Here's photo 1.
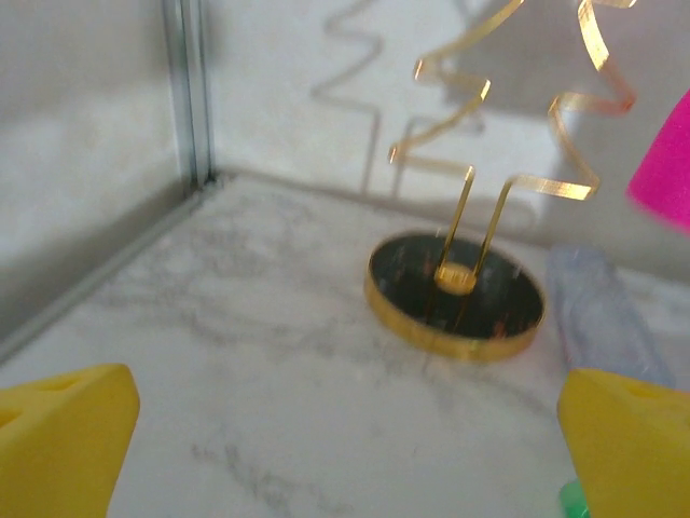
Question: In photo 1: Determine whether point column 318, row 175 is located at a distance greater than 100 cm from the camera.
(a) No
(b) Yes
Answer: (a) No

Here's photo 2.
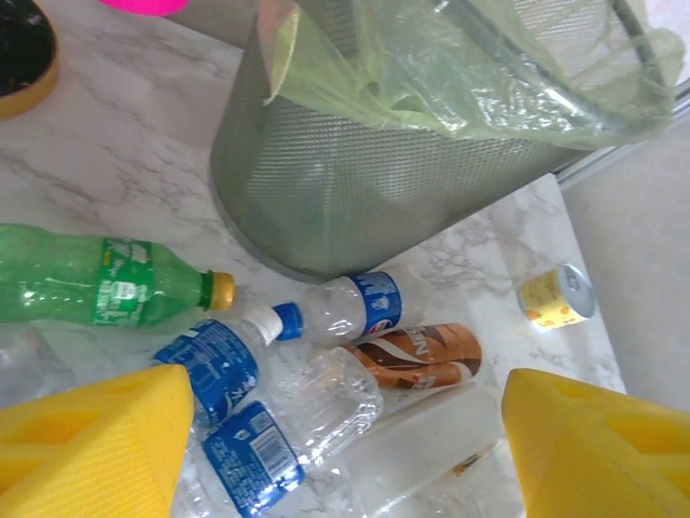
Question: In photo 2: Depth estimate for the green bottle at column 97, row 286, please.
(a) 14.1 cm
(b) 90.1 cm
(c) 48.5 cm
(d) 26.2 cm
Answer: (d) 26.2 cm

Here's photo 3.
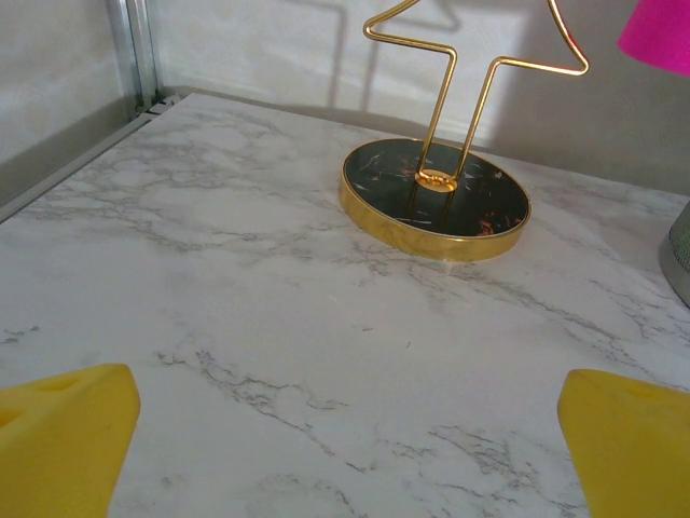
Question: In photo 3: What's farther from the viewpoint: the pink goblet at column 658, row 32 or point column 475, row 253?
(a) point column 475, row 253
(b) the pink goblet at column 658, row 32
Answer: (a) point column 475, row 253

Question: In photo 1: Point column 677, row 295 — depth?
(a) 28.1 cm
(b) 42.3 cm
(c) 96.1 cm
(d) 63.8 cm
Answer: (b) 42.3 cm

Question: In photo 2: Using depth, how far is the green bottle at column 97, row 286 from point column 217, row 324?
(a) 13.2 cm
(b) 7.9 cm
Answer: (b) 7.9 cm

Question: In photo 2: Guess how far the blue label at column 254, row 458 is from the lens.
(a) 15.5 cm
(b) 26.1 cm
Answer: (b) 26.1 cm

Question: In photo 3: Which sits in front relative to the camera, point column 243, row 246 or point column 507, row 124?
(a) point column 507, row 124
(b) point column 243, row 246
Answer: (b) point column 243, row 246

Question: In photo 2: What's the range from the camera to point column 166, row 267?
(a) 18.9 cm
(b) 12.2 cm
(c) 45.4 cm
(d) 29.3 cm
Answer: (d) 29.3 cm

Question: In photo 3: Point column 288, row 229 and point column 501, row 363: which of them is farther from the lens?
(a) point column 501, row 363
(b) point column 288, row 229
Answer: (b) point column 288, row 229

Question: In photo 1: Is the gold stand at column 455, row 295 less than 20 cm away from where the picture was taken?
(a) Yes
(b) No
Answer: (b) No

